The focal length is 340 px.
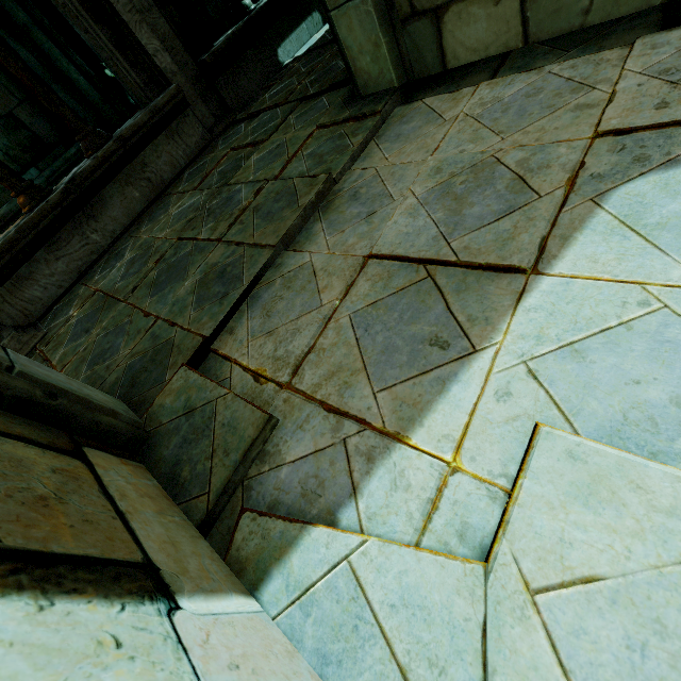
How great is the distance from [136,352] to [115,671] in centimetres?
227

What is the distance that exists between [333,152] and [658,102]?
2.10m

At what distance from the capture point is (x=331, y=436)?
1.43m

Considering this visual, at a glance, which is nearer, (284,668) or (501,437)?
(284,668)

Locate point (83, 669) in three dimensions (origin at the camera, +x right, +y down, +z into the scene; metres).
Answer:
(-0.44, 0.57, 0.59)

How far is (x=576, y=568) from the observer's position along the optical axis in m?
0.86

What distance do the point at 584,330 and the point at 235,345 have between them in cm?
176

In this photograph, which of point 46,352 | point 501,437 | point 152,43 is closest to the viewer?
point 501,437

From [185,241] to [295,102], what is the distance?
2.31m

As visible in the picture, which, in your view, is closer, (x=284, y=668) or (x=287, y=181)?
(x=284, y=668)

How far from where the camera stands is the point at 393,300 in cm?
175

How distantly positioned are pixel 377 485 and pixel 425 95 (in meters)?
3.19

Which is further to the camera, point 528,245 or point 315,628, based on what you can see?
point 528,245

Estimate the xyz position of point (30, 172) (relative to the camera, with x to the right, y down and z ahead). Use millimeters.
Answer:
(-5825, -3147, 6395)

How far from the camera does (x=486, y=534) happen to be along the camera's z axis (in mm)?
1027

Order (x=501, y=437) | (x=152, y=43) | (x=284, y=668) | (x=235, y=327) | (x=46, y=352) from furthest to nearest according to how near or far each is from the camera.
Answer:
(x=152, y=43) > (x=46, y=352) > (x=235, y=327) > (x=501, y=437) > (x=284, y=668)

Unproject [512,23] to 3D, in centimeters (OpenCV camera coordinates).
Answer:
(116, -214, 230)

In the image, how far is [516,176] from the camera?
1804 mm

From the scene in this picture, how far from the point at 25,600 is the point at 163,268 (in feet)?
9.87

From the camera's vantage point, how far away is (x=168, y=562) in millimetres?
1052

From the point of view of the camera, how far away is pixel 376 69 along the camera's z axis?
2961 millimetres

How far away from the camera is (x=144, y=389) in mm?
2188

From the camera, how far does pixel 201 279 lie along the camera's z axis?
2.70 meters
